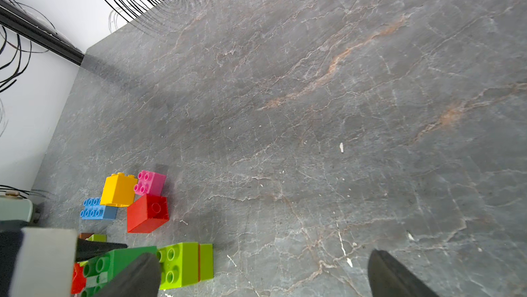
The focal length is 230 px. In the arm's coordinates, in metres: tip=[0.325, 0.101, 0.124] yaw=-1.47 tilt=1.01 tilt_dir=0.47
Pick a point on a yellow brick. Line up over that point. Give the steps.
Yellow brick: pixel (118, 190)
Going straight down, the gripper lands at: (334, 257)
Error right in the picture ≈ -0.295 m
Error up in the picture ≈ 0.074 m
Picture right, in the arm's axes = (cos(yaw), sin(yaw)) = (cos(-1.47), sin(-1.47)) = (0.101, -0.995)
Picture up, in the arm's axes = (-sin(yaw), cos(yaw)) = (0.995, 0.101)
Move = error right · picture right + error up · picture up = -0.295 · (0.101, -0.995) + 0.074 · (0.995, 0.101) = (0.044, 0.301) m
Target = tip + move = (0.325, 0.101) + (0.044, 0.301) = (0.369, 0.402) m
Distance to move = √(0.044² + 0.301²) = 0.304 m
Already lined up (within 0.02 m)? 0.304 ≥ 0.02, so no
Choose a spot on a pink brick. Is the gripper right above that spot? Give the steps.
Pink brick: pixel (150, 182)
Going straight down, the gripper lands at: (334, 257)
Error right in the picture ≈ -0.232 m
Error up in the picture ≈ 0.080 m
Picture right, in the arm's axes = (cos(yaw), sin(yaw)) = (cos(-1.47), sin(-1.47)) = (0.101, -0.995)
Picture up, in the arm's axes = (-sin(yaw), cos(yaw)) = (0.995, 0.101)
Move = error right · picture right + error up · picture up = -0.232 · (0.101, -0.995) + 0.080 · (0.995, 0.101) = (0.056, 0.239) m
Target = tip + move = (0.325, 0.101) + (0.056, 0.239) = (0.381, 0.340) m
Distance to move = √(0.056² + 0.239²) = 0.245 m
Lined up (within 0.02 m)? 0.245 ≥ 0.02, so no
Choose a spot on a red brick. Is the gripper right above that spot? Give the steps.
Red brick: pixel (146, 217)
Going straight down, the gripper lands at: (334, 257)
Error right in the picture ≈ -0.211 m
Error up in the picture ≈ 0.034 m
Picture right, in the arm's axes = (cos(yaw), sin(yaw)) = (cos(-1.47), sin(-1.47)) = (0.101, -0.995)
Picture up, in the arm's axes = (-sin(yaw), cos(yaw)) = (0.995, 0.101)
Move = error right · picture right + error up · picture up = -0.211 · (0.101, -0.995) + 0.034 · (0.995, 0.101) = (0.013, 0.213) m
Target = tip + move = (0.325, 0.101) + (0.013, 0.213) = (0.338, 0.314) m
Distance to move = √(0.013² + 0.213²) = 0.213 m
Lined up (within 0.02 m)? 0.213 ≥ 0.02, so no
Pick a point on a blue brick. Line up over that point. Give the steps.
Blue brick: pixel (99, 210)
Going straight down, the gripper lands at: (334, 257)
Error right in the picture ≈ -0.343 m
Error up in the picture ≈ 0.052 m
Picture right, in the arm's axes = (cos(yaw), sin(yaw)) = (cos(-1.47), sin(-1.47)) = (0.101, -0.995)
Picture up, in the arm's axes = (-sin(yaw), cos(yaw)) = (0.995, 0.101)
Move = error right · picture right + error up · picture up = -0.343 · (0.101, -0.995) + 0.052 · (0.995, 0.101) = (0.017, 0.347) m
Target = tip + move = (0.325, 0.101) + (0.017, 0.347) = (0.342, 0.448) m
Distance to move = √(0.017² + 0.347²) = 0.347 m
Already lined up (within 0.02 m)? 0.347 ≥ 0.02, so no
